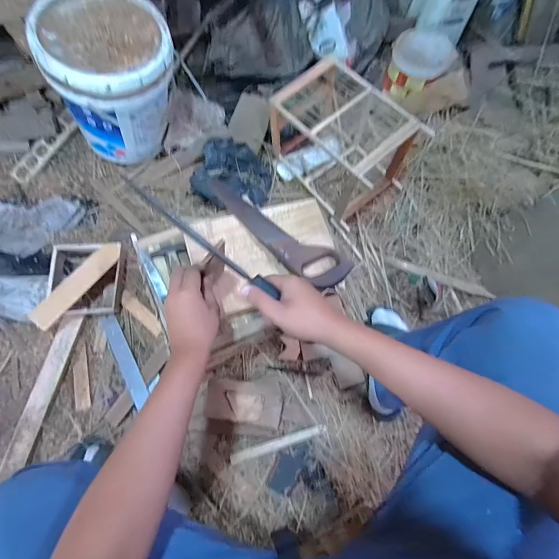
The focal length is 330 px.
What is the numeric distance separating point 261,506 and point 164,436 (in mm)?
514

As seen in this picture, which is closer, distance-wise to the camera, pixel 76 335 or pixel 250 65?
pixel 76 335

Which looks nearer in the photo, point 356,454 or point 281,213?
point 281,213

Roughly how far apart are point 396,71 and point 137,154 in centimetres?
83.6

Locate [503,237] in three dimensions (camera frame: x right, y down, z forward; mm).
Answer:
(590, -113, 913)

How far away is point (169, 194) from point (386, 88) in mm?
773

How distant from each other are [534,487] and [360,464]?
1.743 feet

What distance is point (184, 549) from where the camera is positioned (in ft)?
1.259

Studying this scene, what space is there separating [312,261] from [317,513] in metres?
0.564

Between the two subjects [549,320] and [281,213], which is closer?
[549,320]

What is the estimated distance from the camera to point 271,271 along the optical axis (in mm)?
653

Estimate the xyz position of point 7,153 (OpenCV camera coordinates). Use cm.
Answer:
(-83.6, -38.9, 96.1)

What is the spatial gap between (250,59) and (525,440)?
1.201 m

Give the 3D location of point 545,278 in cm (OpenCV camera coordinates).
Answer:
(67.5, -0.5, 89.1)

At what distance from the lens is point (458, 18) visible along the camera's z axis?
1.114 meters

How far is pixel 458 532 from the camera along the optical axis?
1.340 ft

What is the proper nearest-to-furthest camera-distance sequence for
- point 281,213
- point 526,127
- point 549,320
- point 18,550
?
1. point 18,550
2. point 549,320
3. point 281,213
4. point 526,127

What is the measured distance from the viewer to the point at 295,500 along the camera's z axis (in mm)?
757

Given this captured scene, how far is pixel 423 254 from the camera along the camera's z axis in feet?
3.266

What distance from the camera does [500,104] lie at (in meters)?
1.092

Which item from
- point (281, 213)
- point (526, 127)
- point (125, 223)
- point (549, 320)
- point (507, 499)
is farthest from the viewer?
point (526, 127)

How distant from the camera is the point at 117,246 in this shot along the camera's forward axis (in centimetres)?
83.8

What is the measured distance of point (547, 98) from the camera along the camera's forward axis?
1.066 meters
